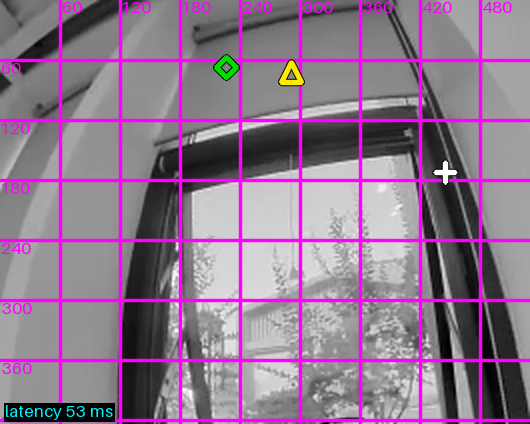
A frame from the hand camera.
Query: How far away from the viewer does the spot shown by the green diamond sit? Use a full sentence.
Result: From the lens, the spot shown by the green diamond is about 104.6cm away.
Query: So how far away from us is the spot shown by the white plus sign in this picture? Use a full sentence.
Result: The estimated depth of the spot shown by the white plus sign from the camera is 59.3cm.
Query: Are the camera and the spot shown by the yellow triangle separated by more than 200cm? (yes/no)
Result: No.
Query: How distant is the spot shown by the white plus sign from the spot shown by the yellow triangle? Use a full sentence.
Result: The distance of the spot shown by the yellow triangle from the spot shown by the white plus sign is about 54.2cm.
